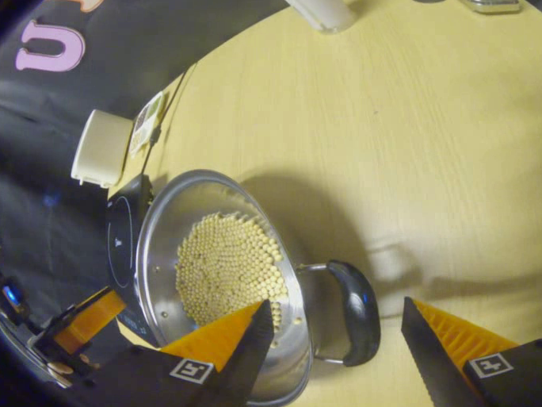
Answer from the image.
**From the camera, how far is the spot at pixel [341, 325]?
a) 0.20 meters
b) 0.78 meters
c) 0.31 meters
d) 0.49 meters**
a) 0.20 meters

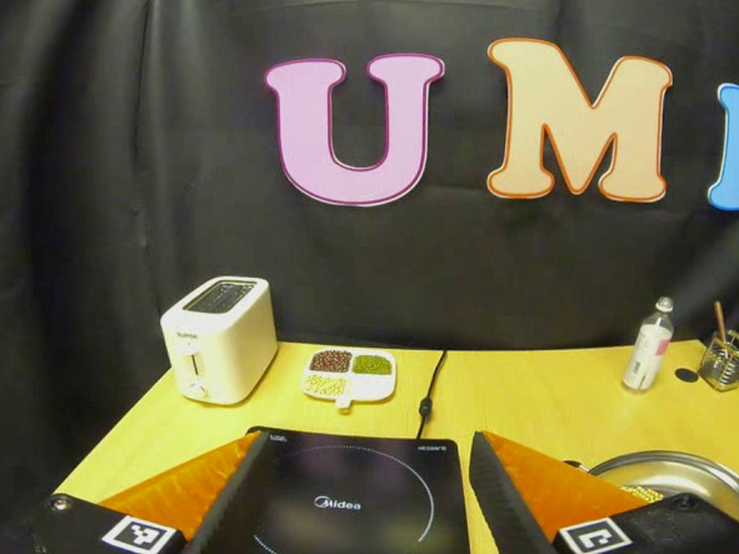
**From the camera, how far is the spot at pixel [383, 10]?
a) 0.91 meters
b) 1.63 meters
c) 0.51 meters**
c) 0.51 meters

